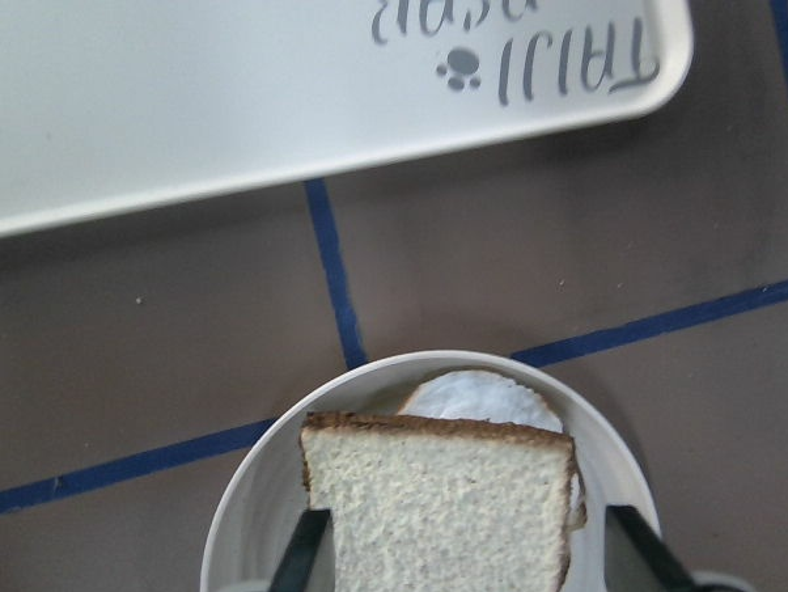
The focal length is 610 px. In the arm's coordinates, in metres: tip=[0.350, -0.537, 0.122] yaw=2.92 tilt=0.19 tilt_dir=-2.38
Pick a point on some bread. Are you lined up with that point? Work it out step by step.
Bread: pixel (449, 510)
Going straight down, the gripper lands at: (431, 471)
Offset right in the image ≈ 0.008 m
Offset up in the image ≈ -0.016 m
Image right, in the arm's axes = (cos(yaw), sin(yaw)) = (cos(2.92), sin(2.92)) = (-0.976, 0.220)
Image up, in the arm's axes = (-sin(yaw), cos(yaw)) = (-0.220, -0.976)
Move = offset right × image right + offset up × image up = 0.008 × (-0.976, 0.220) + (-0.016) × (-0.220, -0.976) = (-0.004, 0.017) m
New position = tip + move = (0.350, -0.537) + (-0.004, 0.017) = (0.346, -0.520) m
Length of the move = √((-0.004)² + 0.017²) = 0.017 m
Lined up (within 0.02 m)? 0.017 < 0.02, so yes
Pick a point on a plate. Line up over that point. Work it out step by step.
Plate: pixel (263, 503)
Going straight down, the gripper lands at: (431, 471)
Offset right in the image ≈ -0.069 m
Offset up in the image ≈ -0.016 m
Image right, in the arm's axes = (cos(yaw), sin(yaw)) = (cos(2.92), sin(2.92)) = (-0.976, 0.220)
Image up, in the arm's axes = (-sin(yaw), cos(yaw)) = (-0.220, -0.976)
Move = offset right × image right + offset up × image up = -0.069 × (-0.976, 0.220) + (-0.016) × (-0.220, -0.976) = (0.071, 0.000) m
New position = tip + move = (0.350, -0.537) + (0.071, 0.000) = (0.421, -0.537) m
Length of the move = √(0.071² + 0.000²) = 0.071 m
Already lined up (within 0.02 m)? 0.071 ≥ 0.02, so no
